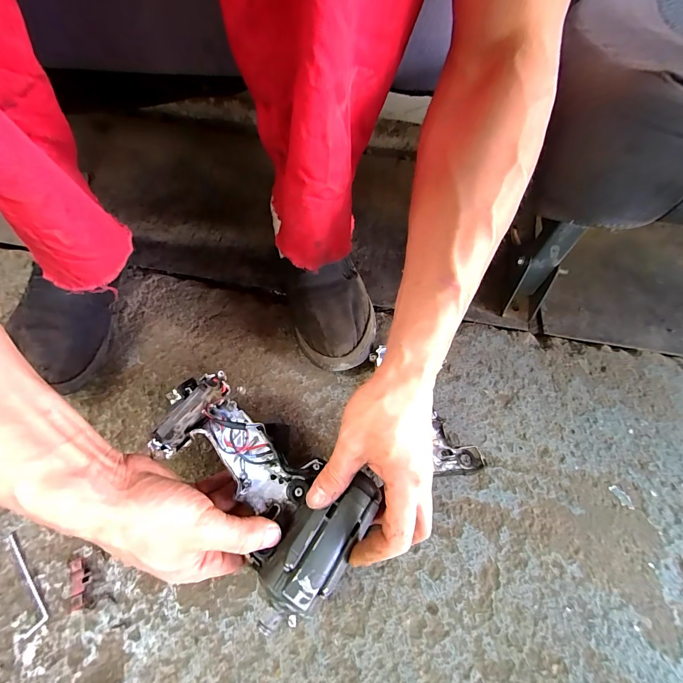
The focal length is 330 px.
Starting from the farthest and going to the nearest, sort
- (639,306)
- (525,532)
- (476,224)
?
(639,306)
(525,532)
(476,224)

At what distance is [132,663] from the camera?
10.77 inches

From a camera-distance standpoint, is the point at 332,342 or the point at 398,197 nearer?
the point at 332,342

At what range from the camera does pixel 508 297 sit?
0.47 metres

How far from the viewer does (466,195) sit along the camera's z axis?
246mm

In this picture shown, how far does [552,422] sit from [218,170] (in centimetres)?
65.1

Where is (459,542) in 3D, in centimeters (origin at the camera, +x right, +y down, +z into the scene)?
(11.8, 20.0, 33.0)

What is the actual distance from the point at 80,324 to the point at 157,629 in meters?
0.30

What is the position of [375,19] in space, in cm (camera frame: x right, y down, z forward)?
(2.1, -19.6, 20.2)

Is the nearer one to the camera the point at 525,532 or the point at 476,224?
the point at 476,224

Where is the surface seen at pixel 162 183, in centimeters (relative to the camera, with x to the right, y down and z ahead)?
(-30.6, -26.9, 56.6)

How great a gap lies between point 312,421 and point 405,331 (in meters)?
0.18

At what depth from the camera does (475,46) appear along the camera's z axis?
0.22m

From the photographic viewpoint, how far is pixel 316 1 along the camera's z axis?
0.554 ft

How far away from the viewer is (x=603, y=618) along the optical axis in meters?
0.30

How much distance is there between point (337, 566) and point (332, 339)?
21.5cm

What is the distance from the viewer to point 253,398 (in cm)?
39.4

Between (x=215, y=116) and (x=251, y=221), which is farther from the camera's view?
(x=215, y=116)

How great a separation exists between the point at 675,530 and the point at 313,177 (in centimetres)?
49.9

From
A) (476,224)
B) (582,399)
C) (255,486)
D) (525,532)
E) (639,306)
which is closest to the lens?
(476,224)

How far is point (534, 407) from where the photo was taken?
0.41 m

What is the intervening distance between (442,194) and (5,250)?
0.59 m

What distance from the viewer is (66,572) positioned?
30.1 cm
